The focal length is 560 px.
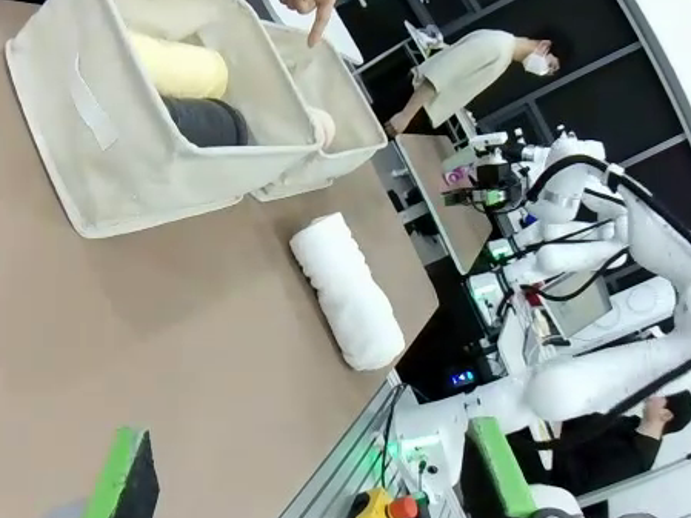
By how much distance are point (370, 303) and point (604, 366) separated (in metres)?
0.477

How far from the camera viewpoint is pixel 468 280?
7.105ft

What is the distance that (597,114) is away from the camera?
4.280 meters

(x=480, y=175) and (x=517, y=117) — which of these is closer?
(x=480, y=175)

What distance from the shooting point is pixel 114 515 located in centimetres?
10.0

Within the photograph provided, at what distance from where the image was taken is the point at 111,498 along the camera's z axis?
0.339ft

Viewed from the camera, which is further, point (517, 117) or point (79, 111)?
point (517, 117)

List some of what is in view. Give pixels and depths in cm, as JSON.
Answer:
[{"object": "dark grey towel", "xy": [206, 125], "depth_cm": 54.8}]

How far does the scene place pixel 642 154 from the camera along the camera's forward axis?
4191 millimetres

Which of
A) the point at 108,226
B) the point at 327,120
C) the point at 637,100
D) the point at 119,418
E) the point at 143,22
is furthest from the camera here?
the point at 637,100

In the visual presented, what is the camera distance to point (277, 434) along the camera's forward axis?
55.8 centimetres

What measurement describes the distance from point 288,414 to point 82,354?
261 mm

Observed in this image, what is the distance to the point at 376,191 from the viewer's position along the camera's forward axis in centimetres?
117.2

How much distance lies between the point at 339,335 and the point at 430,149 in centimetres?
184.9

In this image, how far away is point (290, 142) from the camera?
64.8 cm

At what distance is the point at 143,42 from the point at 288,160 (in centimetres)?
19.7

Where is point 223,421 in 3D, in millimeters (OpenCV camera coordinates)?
(-113, 153, 498)

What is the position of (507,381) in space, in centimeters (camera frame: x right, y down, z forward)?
(32.2, 24.0, 105.6)
